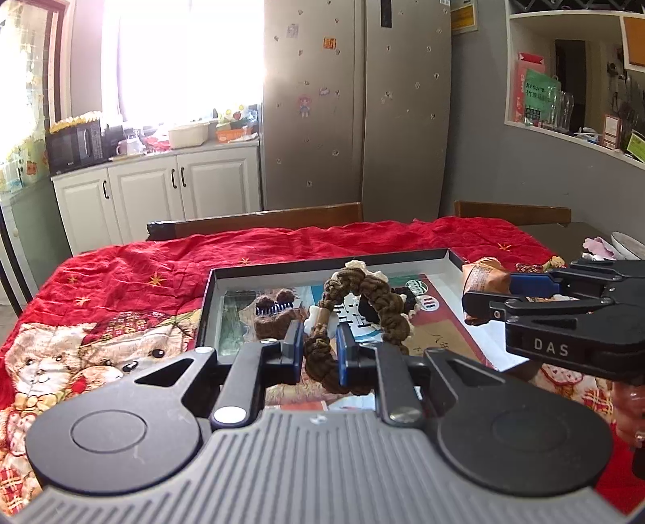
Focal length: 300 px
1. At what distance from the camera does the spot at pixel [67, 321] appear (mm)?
286 millimeters
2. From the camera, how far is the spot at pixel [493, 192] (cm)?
118.4 centimeters
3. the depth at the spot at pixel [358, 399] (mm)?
228 millimeters
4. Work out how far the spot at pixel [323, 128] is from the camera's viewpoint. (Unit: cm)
120.8 centimeters
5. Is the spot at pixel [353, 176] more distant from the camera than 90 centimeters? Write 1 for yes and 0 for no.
1
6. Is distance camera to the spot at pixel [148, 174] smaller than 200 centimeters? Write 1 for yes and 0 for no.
1
